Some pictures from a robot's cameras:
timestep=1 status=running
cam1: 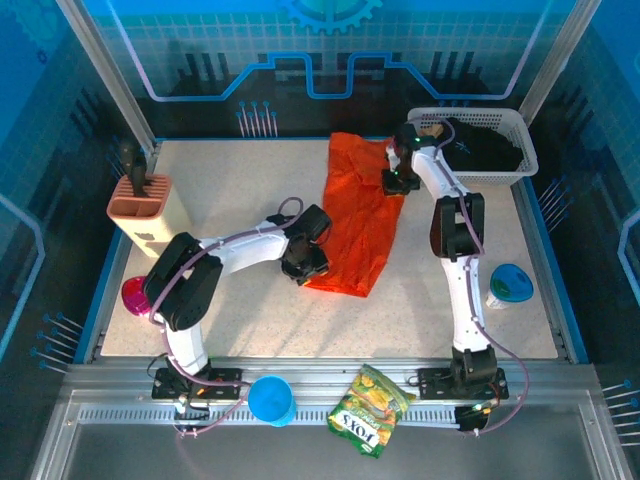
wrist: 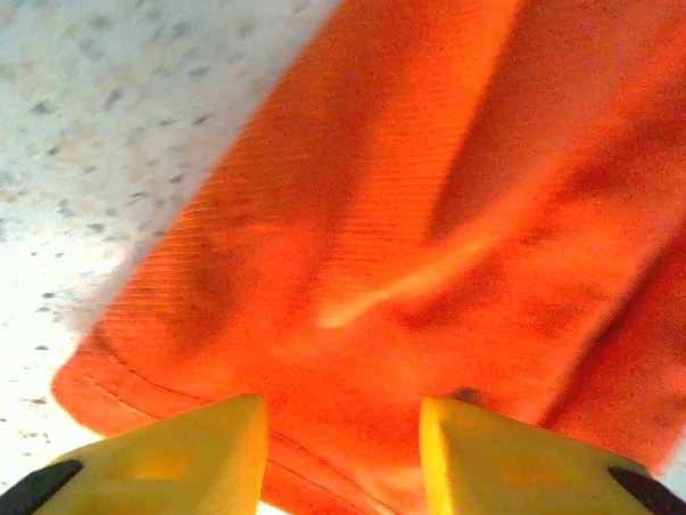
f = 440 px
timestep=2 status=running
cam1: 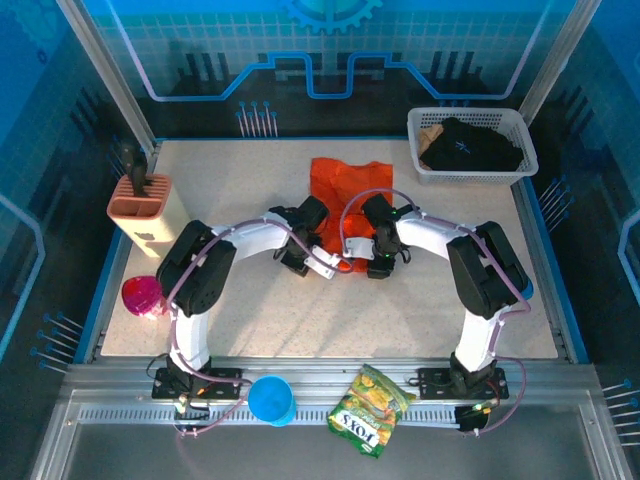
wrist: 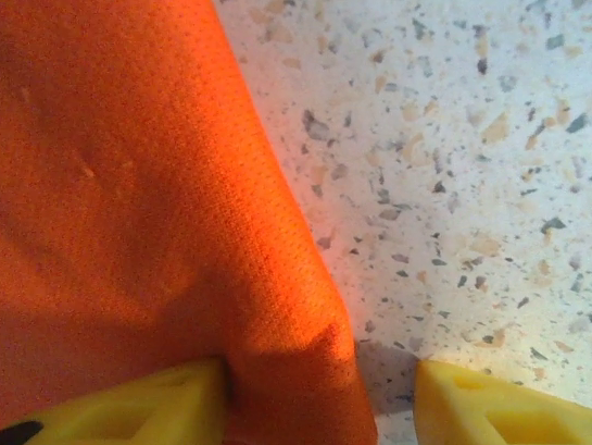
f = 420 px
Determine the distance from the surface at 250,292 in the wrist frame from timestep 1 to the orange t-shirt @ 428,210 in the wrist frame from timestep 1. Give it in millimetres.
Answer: 49
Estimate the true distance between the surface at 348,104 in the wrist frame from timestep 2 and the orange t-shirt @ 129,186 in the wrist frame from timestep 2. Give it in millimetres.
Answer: 41
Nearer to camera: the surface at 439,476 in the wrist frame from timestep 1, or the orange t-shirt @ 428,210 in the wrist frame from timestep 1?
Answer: surface at 439,476 in the wrist frame from timestep 1
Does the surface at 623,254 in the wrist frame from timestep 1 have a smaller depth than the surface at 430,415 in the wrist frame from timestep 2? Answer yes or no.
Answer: No
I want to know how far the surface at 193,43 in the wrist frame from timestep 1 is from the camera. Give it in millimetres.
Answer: 89
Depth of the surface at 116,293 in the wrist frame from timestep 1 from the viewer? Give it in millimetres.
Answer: 108
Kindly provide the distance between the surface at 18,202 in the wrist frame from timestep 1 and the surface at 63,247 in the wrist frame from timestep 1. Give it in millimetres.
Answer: 13
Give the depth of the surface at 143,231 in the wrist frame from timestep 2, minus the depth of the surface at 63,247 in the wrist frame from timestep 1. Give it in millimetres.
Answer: -21
